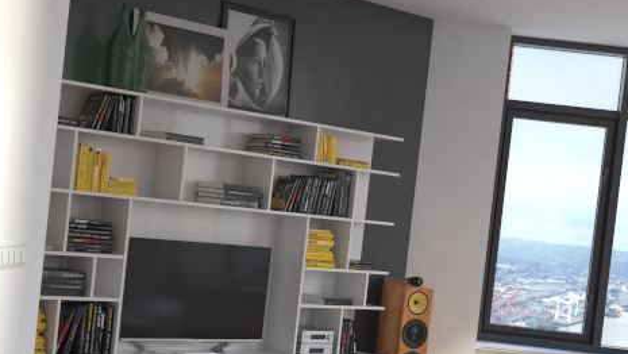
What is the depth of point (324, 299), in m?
8.290
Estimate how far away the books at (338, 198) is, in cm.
826.3
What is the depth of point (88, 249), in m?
6.926
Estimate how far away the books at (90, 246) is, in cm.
694.0
